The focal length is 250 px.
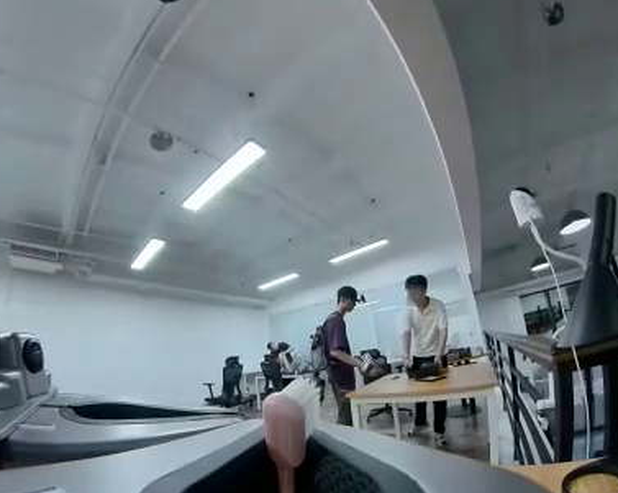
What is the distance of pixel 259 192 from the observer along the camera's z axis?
3984 millimetres

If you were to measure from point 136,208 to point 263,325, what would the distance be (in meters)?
4.21

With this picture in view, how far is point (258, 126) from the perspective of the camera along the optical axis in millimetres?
2891

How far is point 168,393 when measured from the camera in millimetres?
4092

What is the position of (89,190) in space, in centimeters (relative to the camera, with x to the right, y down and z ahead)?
(-312.7, -96.0, 289.4)

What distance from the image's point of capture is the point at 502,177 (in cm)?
380.6

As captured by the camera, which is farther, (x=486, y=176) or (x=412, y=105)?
(x=486, y=176)

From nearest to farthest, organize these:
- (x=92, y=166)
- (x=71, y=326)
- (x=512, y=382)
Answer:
(x=512, y=382) → (x=92, y=166) → (x=71, y=326)

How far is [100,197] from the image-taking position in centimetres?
317.8

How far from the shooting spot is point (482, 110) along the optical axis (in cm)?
270.9

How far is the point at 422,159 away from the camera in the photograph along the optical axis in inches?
146.73

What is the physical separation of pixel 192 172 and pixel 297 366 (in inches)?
152.69

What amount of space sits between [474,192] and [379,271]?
11.907 ft

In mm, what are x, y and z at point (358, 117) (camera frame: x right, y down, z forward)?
(604, -1592, 2975)

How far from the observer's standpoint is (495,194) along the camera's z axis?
4240 millimetres

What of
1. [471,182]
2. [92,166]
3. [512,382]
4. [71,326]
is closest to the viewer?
[512,382]

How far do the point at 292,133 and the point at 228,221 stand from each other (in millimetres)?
2190

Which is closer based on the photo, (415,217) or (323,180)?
(323,180)

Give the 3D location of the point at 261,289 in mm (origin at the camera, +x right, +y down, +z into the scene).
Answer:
(-1268, 1122, 6478)

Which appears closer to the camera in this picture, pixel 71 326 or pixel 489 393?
pixel 489 393

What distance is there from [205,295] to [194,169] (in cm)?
352.1

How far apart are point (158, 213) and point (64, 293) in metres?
2.76

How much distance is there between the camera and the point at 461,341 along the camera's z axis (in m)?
4.09
